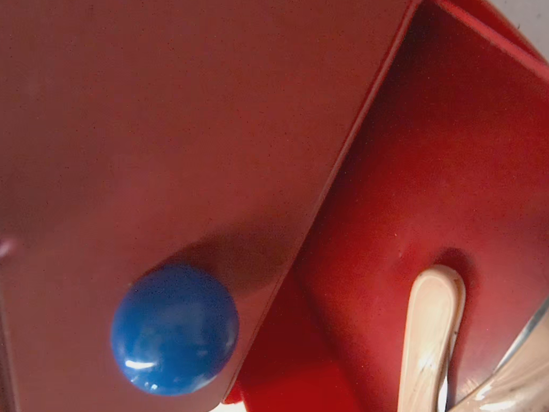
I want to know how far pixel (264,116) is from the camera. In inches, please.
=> 3.1 in
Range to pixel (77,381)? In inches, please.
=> 4.4 in
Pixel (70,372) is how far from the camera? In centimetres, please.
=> 10.7 cm
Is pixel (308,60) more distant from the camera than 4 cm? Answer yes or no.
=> Yes
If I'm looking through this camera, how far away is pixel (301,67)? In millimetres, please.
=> 75 mm
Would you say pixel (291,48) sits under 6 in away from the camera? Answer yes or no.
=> Yes
